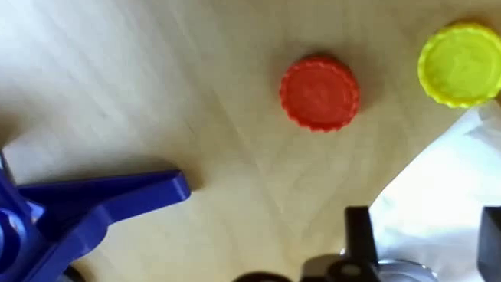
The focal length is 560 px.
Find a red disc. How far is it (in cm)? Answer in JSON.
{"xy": [320, 94], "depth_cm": 22.2}
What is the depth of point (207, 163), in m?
0.265
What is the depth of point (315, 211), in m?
0.270
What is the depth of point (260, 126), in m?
0.244
